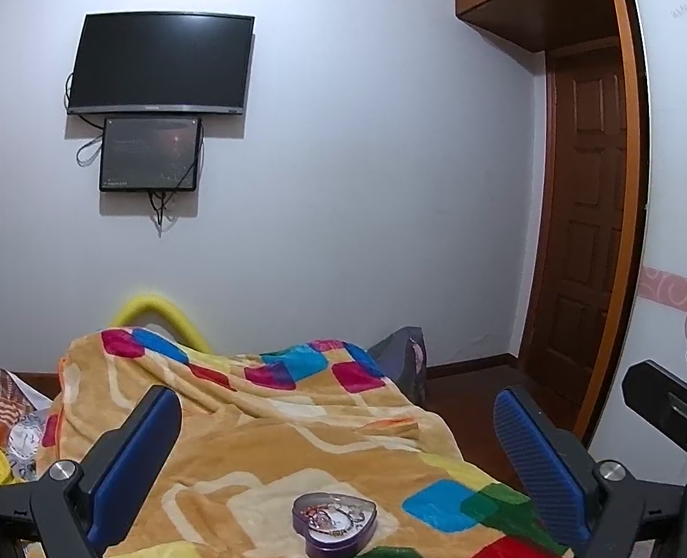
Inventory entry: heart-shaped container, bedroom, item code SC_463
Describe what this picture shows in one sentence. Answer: A gripper is held over a bed covered with a colourful blanket, with a small heart-shaped container on it and a television on the wall beyond.
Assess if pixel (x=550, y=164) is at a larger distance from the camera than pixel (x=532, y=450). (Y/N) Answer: Y.
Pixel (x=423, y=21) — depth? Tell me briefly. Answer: The distance between the lens and pixel (x=423, y=21) is 5.3 feet.
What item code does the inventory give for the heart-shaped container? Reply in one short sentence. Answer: The item code is SC_463.
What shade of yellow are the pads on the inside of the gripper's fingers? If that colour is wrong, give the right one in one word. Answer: Blue
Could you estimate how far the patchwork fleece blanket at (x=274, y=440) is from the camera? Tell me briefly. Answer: Along the camera's viewing axis, the patchwork fleece blanket at (x=274, y=440) is 1.8 feet out.
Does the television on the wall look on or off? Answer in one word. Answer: Off
